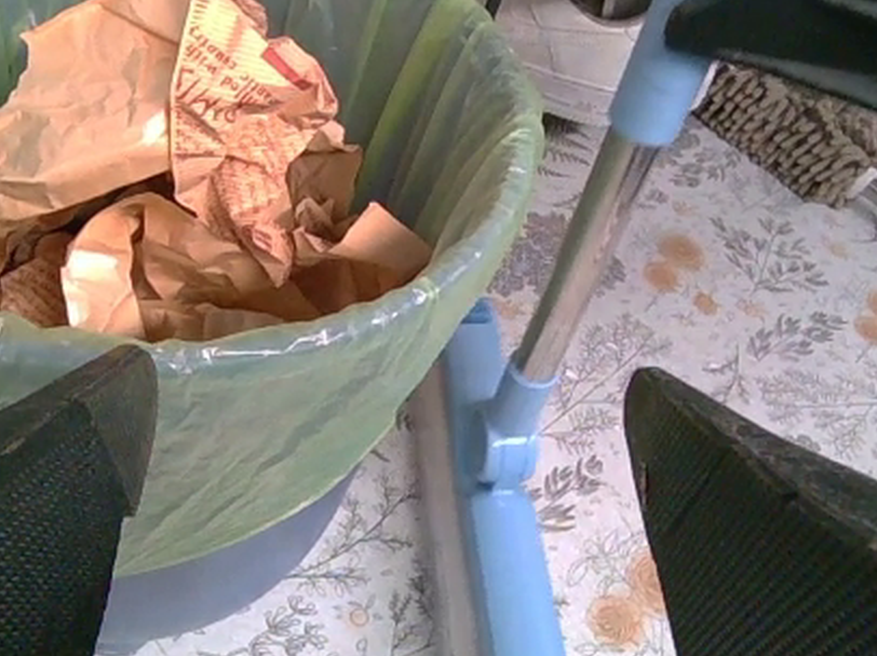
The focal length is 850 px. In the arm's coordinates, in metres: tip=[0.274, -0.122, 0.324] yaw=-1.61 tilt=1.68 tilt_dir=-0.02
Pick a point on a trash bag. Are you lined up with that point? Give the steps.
Trash bag: pixel (355, 370)
Spot straight below the gripper: below the image
Offset right in the image ≈ 0.002 m
Offset up in the image ≈ 0.038 m
Image right, in the arm's axes = (cos(yaw), sin(yaw)) = (cos(-1.61), sin(-1.61)) = (-0.039, -0.999)
Image up, in the arm's axes = (-sin(yaw), cos(yaw)) = (0.999, -0.039)
Move = offset right × image right + offset up × image up = 0.002 × (-0.039, -0.999) + 0.038 × (0.999, -0.039) = (0.038, -0.003) m
New position = tip + move = (0.274, -0.122) + (0.038, -0.003) = (0.312, -0.125) m
Distance to move = √(0.038² + (-0.003)²) = 0.038 m
Lined up (within 0.02 m)? 0.038 ≥ 0.02, so no
